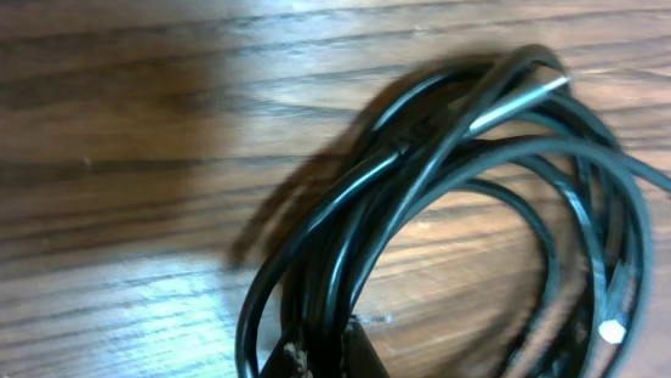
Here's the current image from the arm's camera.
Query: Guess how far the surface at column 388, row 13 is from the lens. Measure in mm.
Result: 98 millimetres
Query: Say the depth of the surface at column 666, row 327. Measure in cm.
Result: 20.8 centimetres
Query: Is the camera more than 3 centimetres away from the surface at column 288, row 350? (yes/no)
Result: yes
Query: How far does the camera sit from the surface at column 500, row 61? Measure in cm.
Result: 10.9 centimetres
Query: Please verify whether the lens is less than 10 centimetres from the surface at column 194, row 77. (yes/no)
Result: yes
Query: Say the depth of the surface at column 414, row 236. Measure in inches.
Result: 4.9 inches
